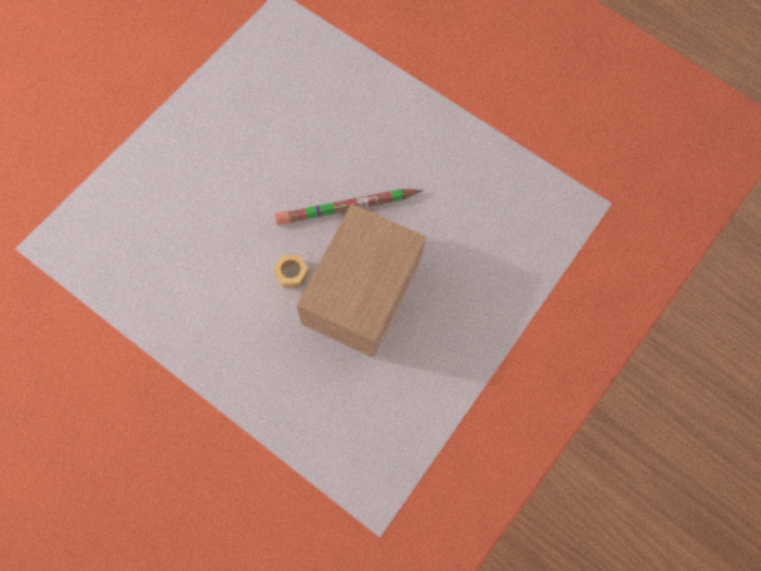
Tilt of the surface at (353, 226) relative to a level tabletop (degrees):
0
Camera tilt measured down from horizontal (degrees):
70
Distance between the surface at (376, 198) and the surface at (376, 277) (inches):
3
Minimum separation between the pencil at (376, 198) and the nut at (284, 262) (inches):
1
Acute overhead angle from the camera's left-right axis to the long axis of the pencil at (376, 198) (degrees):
13
